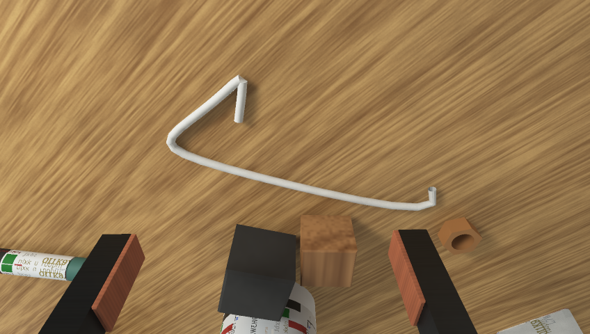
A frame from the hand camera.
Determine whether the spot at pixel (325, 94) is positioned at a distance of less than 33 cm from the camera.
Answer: Yes.
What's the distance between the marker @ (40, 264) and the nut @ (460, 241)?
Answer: Going straight from the marker @ (40, 264) to the nut @ (460, 241) covers 26.1 cm.
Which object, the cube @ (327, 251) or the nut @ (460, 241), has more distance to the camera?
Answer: Of the cube @ (327, 251) and the nut @ (460, 241), the one with the larger depth is the nut.
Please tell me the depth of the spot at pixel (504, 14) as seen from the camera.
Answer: Measured from the camera, the spot at pixel (504, 14) is 13.5 cm away.
